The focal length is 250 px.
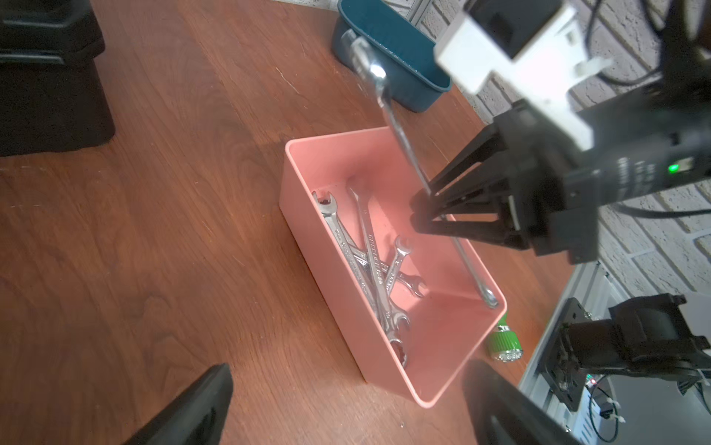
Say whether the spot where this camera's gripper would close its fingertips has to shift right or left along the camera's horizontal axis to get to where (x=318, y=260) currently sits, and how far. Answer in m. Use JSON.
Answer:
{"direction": "left", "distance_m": 0.032}

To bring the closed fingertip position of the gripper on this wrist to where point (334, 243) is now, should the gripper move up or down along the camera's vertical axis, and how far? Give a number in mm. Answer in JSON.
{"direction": "up", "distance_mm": 37}

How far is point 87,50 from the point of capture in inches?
6.27

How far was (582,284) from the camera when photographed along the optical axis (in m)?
0.519

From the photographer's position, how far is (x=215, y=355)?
206mm

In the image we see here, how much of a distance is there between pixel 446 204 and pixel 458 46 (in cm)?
10.5

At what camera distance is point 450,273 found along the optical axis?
0.299 metres

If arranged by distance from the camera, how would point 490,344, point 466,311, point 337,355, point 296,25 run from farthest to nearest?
point 296,25, point 490,344, point 466,311, point 337,355

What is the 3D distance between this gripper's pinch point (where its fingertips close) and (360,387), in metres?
0.180

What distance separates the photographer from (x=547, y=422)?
0.205 feet

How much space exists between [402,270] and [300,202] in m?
0.167

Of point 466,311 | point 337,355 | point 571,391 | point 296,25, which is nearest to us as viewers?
point 337,355

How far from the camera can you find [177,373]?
0.626ft

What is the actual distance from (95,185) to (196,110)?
4.94 inches

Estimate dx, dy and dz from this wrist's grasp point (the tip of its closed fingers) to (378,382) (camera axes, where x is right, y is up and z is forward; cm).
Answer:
(2.4, -8.0, 12.5)

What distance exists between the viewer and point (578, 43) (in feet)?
0.410

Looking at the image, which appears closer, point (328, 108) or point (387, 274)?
point (387, 274)

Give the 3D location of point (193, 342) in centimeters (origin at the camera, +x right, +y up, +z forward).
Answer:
(-13.0, -9.0, 20.3)

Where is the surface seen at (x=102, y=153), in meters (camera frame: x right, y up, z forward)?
(-0.230, 0.062, 0.229)

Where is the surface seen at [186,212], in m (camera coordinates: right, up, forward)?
(-0.160, 0.011, 0.241)

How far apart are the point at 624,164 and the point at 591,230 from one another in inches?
1.47

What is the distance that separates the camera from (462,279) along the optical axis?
11.36 inches

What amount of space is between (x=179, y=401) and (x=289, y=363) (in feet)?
0.563

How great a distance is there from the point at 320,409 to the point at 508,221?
0.706 feet

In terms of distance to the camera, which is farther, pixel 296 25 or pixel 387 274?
pixel 296 25

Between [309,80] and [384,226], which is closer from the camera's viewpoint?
[384,226]

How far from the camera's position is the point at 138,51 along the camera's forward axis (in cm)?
28.9
